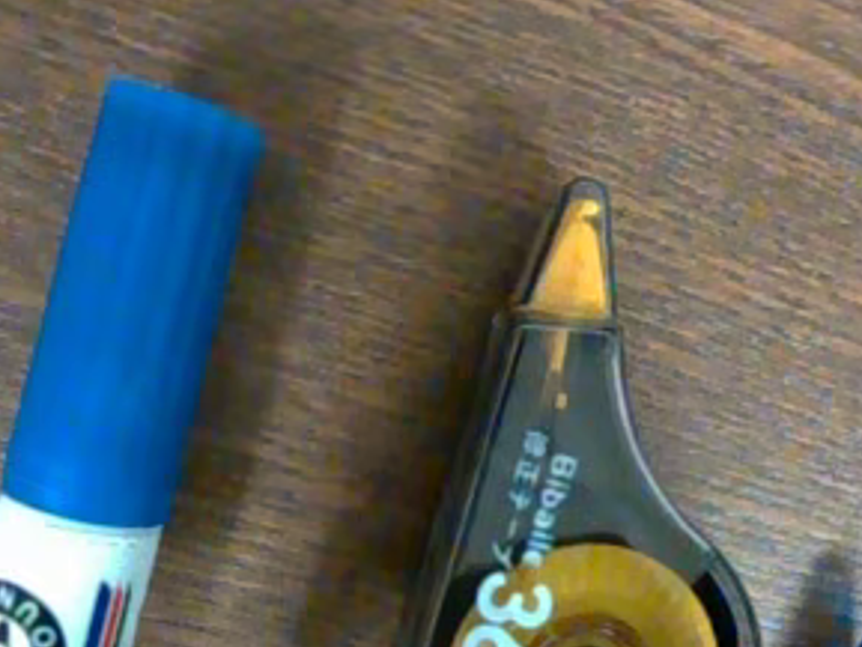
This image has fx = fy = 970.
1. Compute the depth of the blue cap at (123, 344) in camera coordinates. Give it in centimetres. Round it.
9 cm
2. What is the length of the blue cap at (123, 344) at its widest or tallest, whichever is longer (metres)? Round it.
0.04 m
